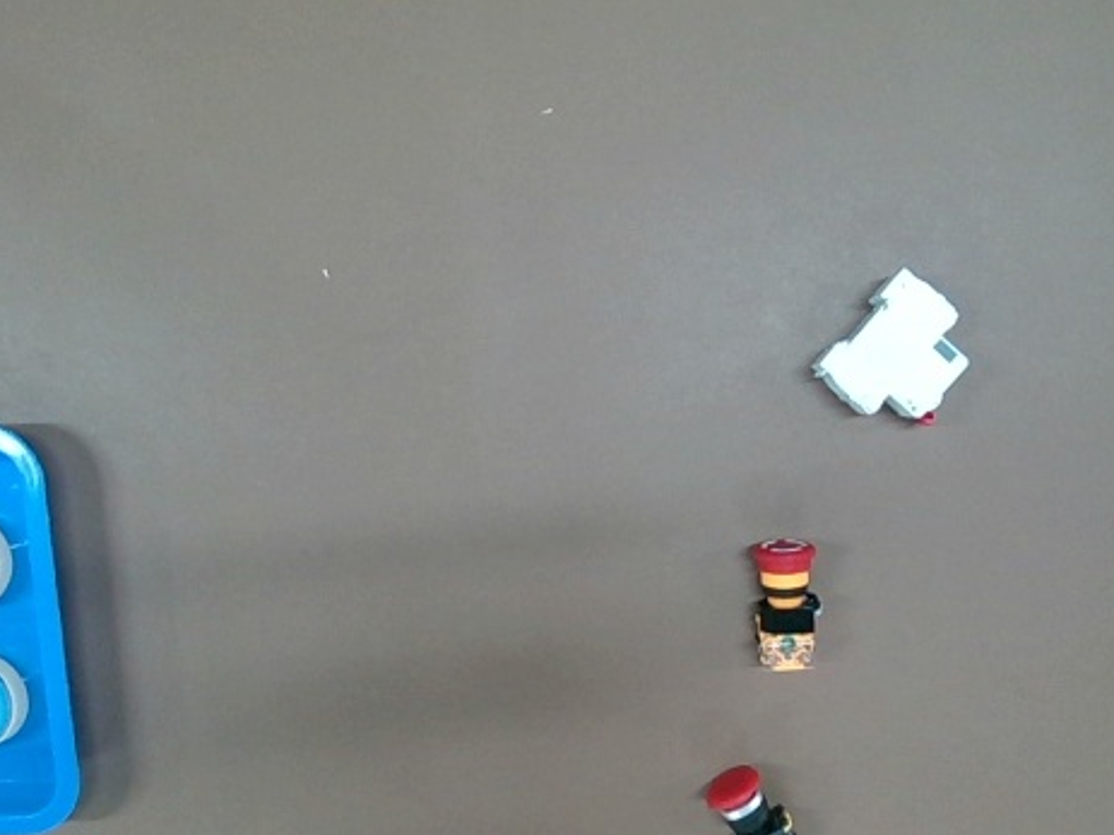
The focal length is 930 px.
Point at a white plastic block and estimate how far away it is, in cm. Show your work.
Pixel: (896, 359)
Edges: (856, 408), (948, 304)
Size in pixels = sqrt((948 - 856)^2 + (408 - 304)^2) = 139 px
Real size: about 8.0 cm
Distance from the camera = focal length * real size / size in pixels = 930 * 8.0 / 139 = 53.5 cm
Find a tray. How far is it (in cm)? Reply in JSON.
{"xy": [13, 790], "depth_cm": 61.0}
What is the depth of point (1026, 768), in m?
0.607
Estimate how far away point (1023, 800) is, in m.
0.609
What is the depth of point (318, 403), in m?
0.583
